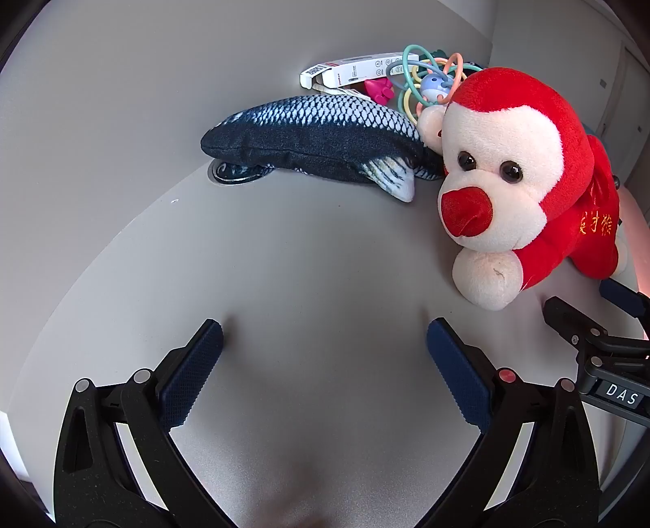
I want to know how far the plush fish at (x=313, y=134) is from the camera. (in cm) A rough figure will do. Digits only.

15

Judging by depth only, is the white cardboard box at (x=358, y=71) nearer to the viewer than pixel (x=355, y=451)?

No

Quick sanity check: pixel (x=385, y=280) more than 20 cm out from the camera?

No

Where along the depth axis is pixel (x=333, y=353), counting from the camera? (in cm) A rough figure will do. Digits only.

11

